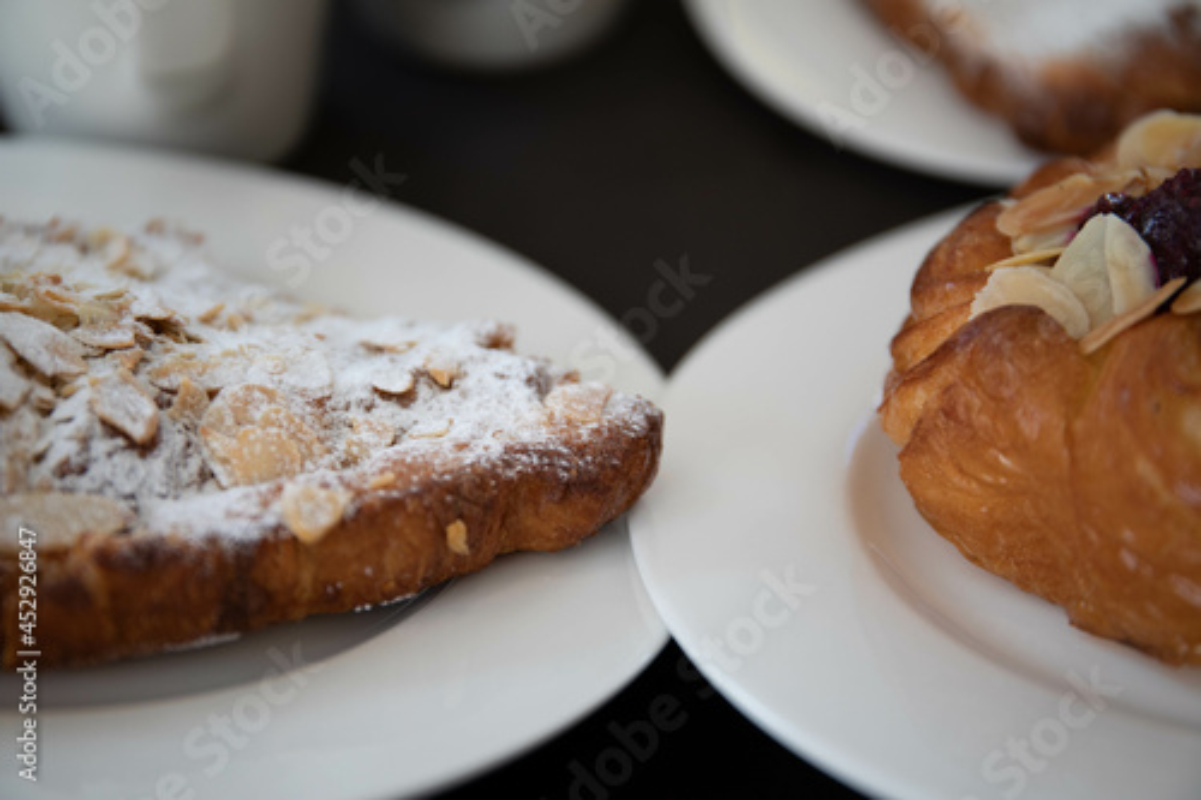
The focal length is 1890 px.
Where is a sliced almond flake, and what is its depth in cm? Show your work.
Pixel: (1130, 318)
Endpoints: (1082, 351), (1182, 279)
Apparent span = √((1182 − 1082)² + (351 − 279)²) = 123 px
Actual span ≈ 1.7 cm
Depth = focal length × actual span ÷ apparent span = 1890 × 1.7 ÷ 123 = 26.1 cm
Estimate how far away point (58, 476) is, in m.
0.25
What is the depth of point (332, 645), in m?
0.27
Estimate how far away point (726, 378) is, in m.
0.32
